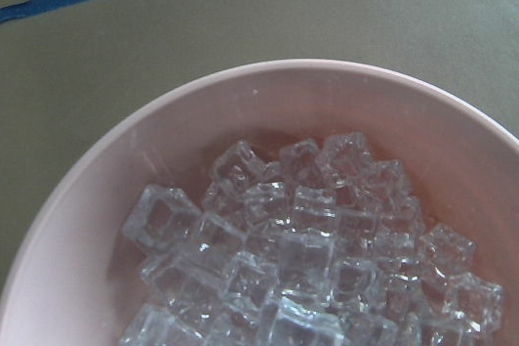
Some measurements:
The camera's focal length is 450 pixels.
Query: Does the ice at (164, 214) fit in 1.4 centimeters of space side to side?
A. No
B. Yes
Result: A.
